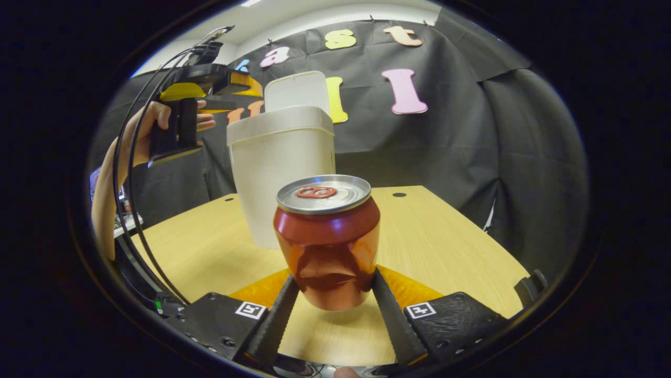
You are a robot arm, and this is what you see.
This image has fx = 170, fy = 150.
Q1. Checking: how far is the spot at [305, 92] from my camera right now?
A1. 14.7 inches.

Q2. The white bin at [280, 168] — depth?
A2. 10.9 inches.

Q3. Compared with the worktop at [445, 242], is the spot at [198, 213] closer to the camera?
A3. No.

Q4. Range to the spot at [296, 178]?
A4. 11.1 inches.

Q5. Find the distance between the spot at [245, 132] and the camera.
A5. 10.1 inches.

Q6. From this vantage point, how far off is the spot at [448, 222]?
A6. 13.7 inches.

